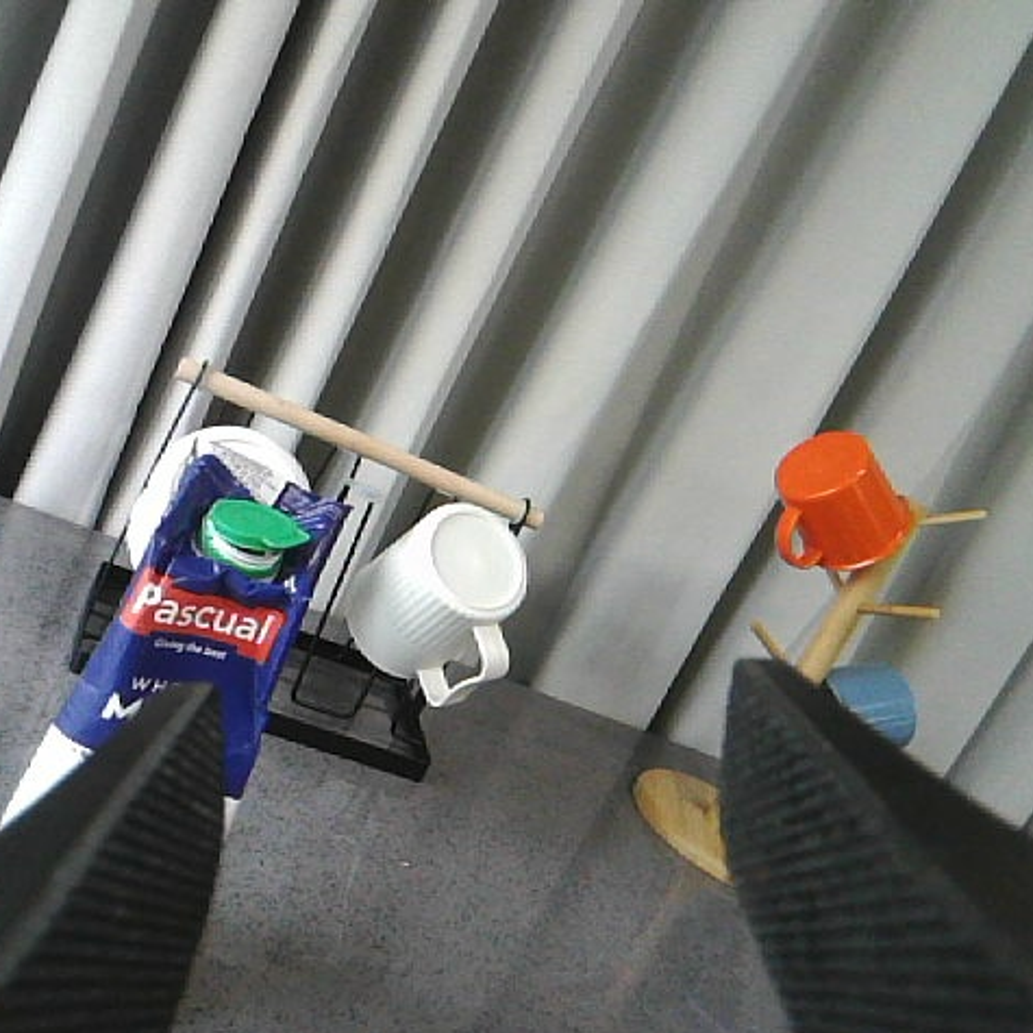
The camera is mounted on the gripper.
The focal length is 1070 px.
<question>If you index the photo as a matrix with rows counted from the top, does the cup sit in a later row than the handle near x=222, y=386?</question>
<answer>Yes.</answer>
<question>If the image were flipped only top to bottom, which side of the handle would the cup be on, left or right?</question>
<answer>Right.</answer>
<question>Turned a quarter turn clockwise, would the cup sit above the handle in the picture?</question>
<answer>No.</answer>
